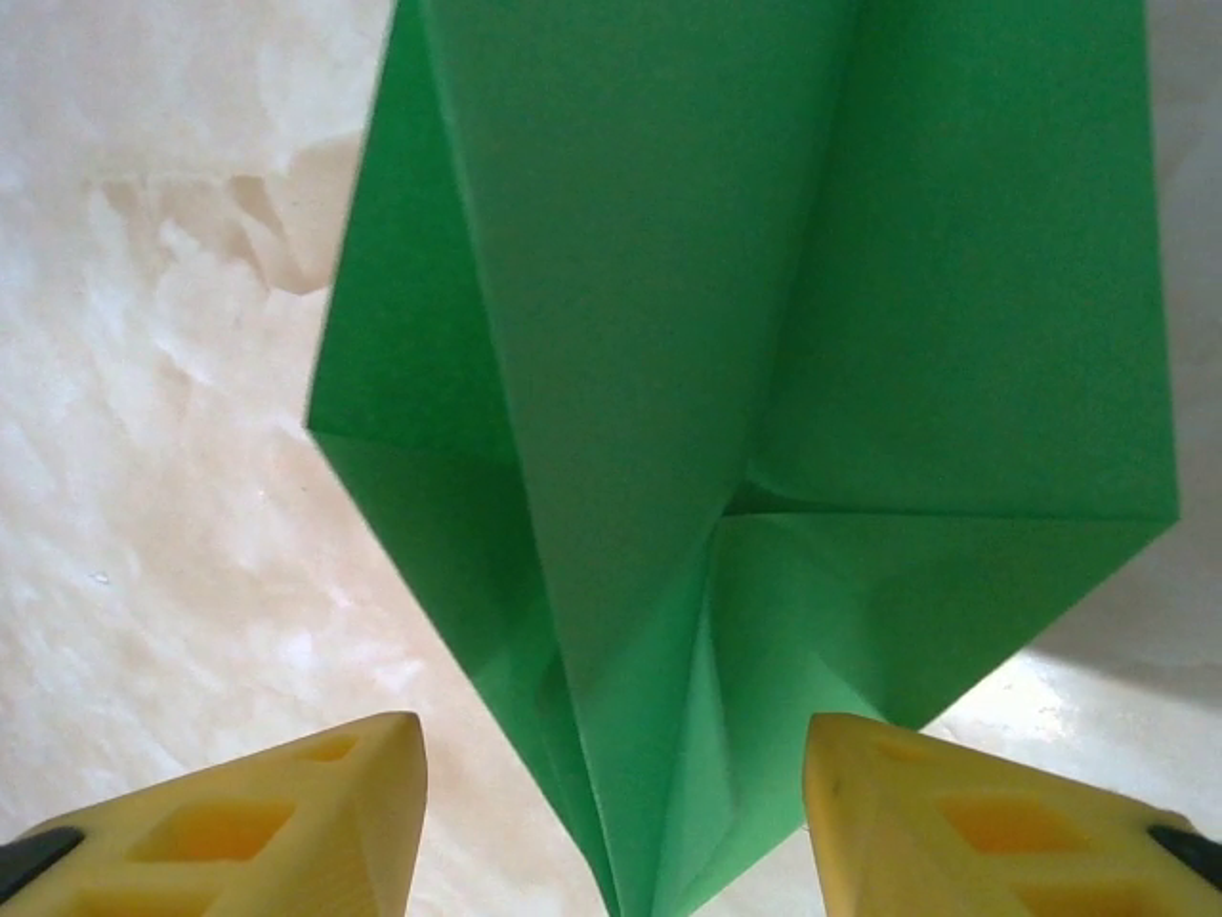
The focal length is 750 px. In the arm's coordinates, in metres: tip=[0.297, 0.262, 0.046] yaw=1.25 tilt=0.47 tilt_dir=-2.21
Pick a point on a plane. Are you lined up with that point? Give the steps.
Plane: at (764, 383)
Where the gripper would land: (616, 750)
Error right in the picture ≈ 0.010 m
Error up in the picture ≈ 0.043 m
Picture right, in the arm's axes = (cos(yaw), sin(yaw)) = (cos(1.25), sin(1.25)) = (0.315, 0.949)
Picture up, in the arm's axes = (-sin(yaw), cos(yaw)) = (-0.949, 0.315)
Move = error right * picture right + error up * picture up = 0.010 * (0.315, 0.949) + 0.043 * (-0.949, 0.315) = (-0.038, 0.023) m
New position = tip + move = (0.297, 0.262) + (-0.038, 0.023) = (0.259, 0.285) m
Distance to move = sqrt((-0.038)^2 + 0.023^2) = 0.044 m
Lined up (within 0.02 m)? 0.044 >= 0.02, so no
